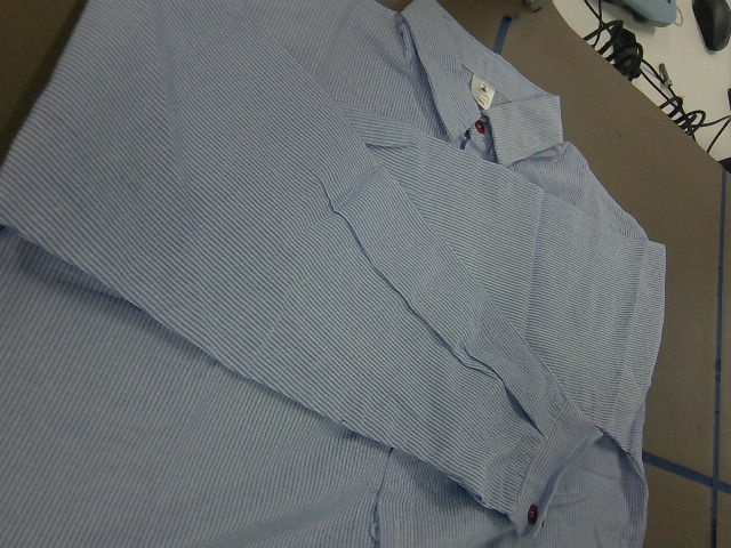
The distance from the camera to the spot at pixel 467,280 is 413mm.
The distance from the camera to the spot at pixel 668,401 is 544mm.
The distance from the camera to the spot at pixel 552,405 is 427mm.
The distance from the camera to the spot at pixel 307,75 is 367mm.
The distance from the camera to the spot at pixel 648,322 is 520mm.
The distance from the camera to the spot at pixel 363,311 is 356mm.
